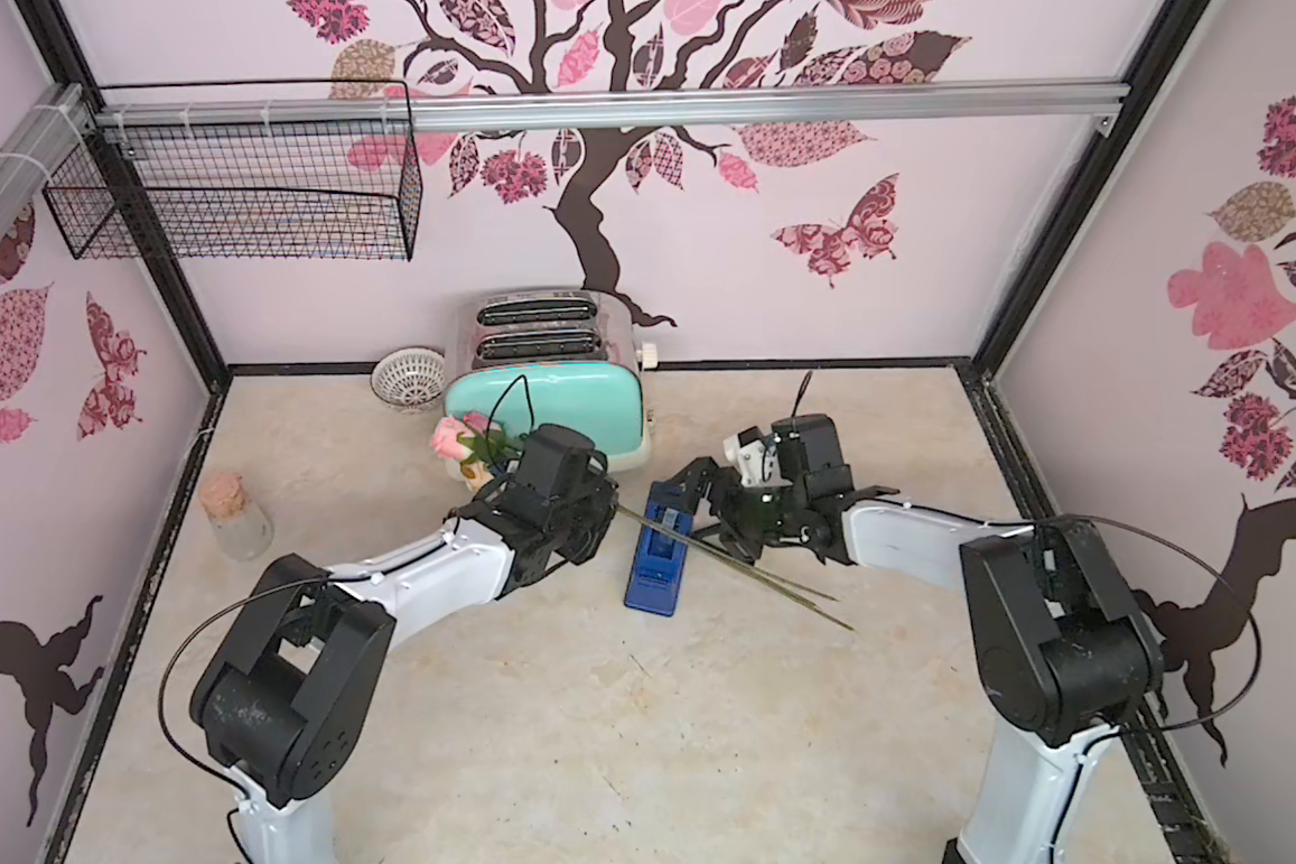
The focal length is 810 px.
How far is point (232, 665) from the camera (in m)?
0.51
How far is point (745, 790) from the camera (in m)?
0.84
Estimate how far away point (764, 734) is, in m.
0.89
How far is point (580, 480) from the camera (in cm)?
76.6
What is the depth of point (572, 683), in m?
0.92
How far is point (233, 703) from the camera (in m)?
0.50
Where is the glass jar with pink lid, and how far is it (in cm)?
(243, 527), 98.5 cm
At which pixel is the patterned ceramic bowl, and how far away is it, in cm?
(408, 375), 119.2 cm
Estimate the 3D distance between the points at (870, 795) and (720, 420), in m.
0.52
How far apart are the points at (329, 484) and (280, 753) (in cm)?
64.9
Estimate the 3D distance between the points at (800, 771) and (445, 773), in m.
0.38
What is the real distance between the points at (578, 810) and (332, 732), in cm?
41.7
